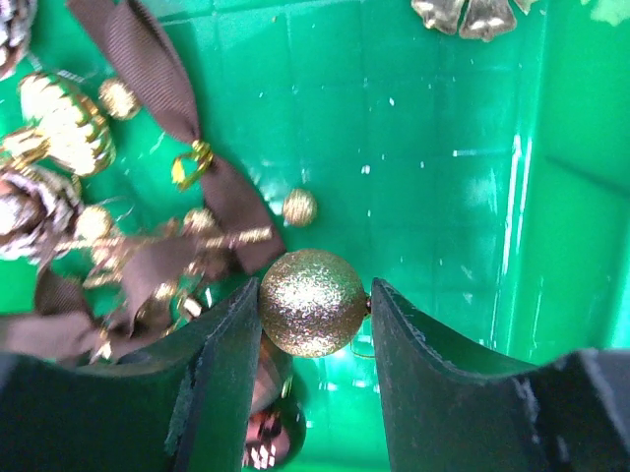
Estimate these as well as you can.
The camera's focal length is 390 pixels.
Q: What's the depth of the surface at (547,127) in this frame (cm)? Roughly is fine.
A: approx. 13 centimetres
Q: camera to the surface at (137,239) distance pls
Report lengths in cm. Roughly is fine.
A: approx. 15 centimetres
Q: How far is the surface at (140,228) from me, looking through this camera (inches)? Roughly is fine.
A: approx. 7 inches
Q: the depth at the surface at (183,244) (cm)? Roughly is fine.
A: approx. 14 centimetres
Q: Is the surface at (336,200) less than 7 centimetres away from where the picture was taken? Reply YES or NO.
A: NO
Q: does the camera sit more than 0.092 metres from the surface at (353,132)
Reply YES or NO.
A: YES
